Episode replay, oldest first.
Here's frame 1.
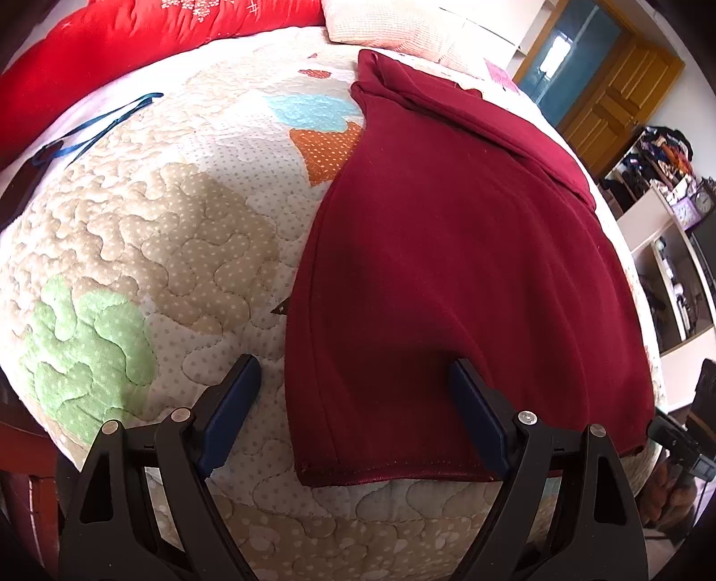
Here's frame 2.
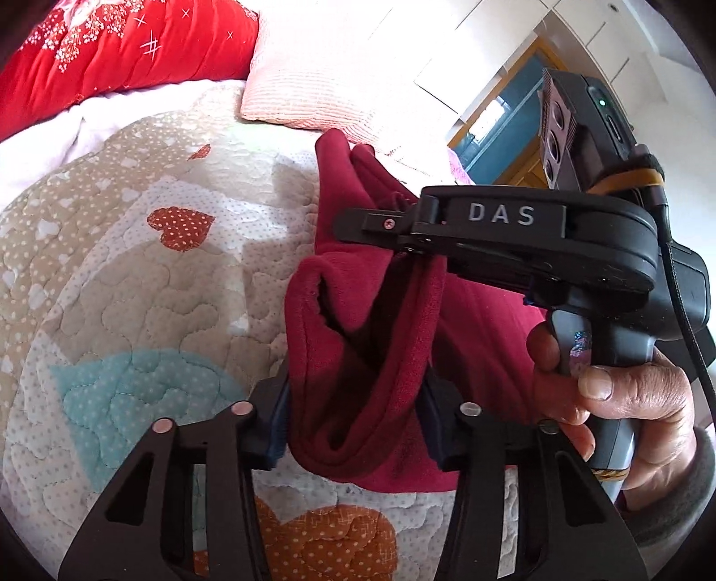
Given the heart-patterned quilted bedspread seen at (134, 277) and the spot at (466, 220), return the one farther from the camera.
The heart-patterned quilted bedspread seen at (134, 277).
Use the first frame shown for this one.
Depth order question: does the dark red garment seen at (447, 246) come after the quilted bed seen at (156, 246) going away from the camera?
Yes.
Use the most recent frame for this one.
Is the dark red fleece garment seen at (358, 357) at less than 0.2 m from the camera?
Yes.
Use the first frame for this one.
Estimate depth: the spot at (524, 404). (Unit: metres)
0.118 m.
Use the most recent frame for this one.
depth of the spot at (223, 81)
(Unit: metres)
0.354 m.
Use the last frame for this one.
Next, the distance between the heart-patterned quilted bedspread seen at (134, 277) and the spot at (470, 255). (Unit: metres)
0.153 m.
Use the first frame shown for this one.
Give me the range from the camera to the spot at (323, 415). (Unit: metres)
0.091 m.
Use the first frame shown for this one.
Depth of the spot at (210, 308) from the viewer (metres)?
0.108 m.
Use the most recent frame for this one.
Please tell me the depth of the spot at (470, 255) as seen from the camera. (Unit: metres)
0.088 m.
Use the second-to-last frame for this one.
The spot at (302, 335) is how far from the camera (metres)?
0.106 m.
